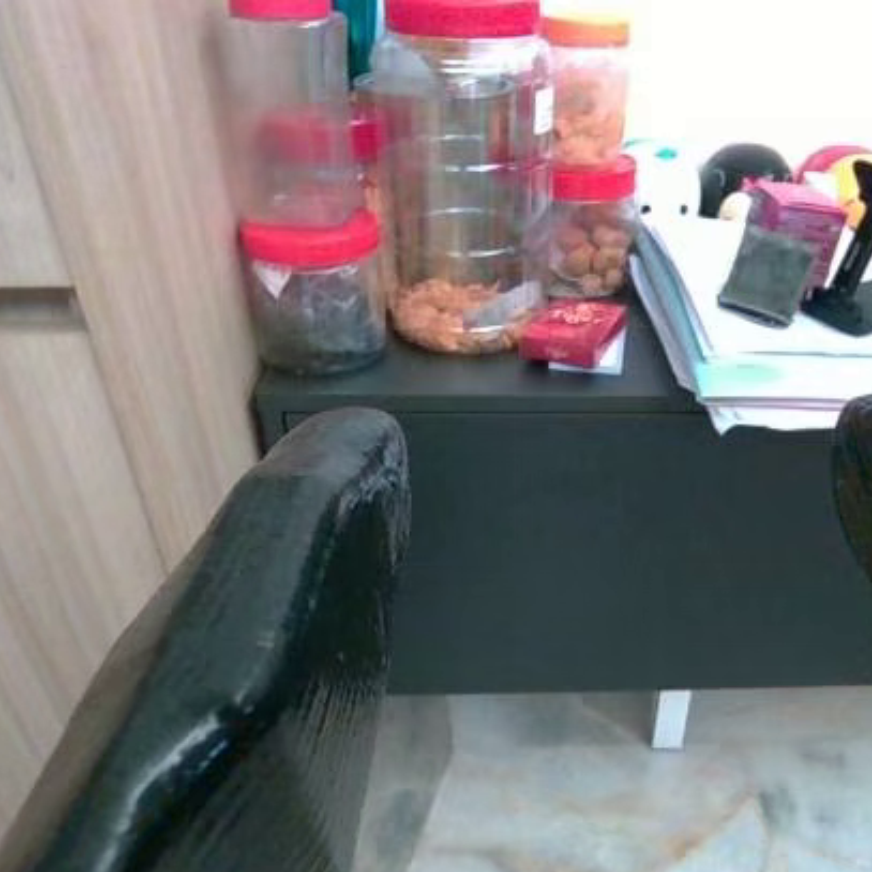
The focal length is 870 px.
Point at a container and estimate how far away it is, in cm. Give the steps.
Pixel: (313, 279)
Edge pixels: (309, 227), (325, 374)
Size in pixels = sqrt((325 - 309)**2 + (374 - 227)**2) = 148 px
Actual size ~ 10.7 cm
Depth = focal length * actual size / size in pixels = 870 * 10.7 / 148 = 62.9 cm
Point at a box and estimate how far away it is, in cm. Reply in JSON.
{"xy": [789, 208], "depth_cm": 67.6}
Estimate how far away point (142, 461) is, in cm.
47.7
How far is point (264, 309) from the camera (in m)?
0.63
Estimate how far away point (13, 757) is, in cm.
62.0
